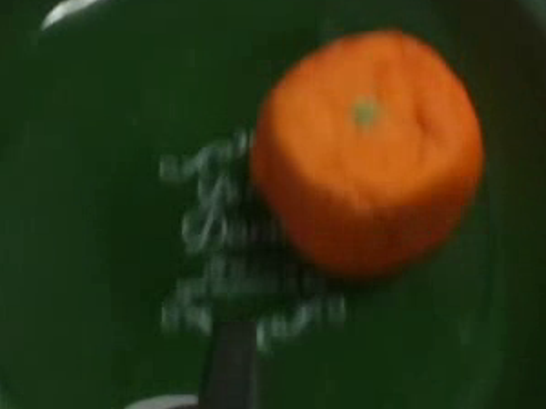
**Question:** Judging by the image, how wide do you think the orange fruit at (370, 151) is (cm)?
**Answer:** ~6.3 centimetres

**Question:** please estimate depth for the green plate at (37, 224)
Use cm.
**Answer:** ~32.1 centimetres

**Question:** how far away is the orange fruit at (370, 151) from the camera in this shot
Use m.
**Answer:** ~0.295 metres

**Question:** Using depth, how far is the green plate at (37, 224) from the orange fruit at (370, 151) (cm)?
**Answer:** ~10.1 centimetres

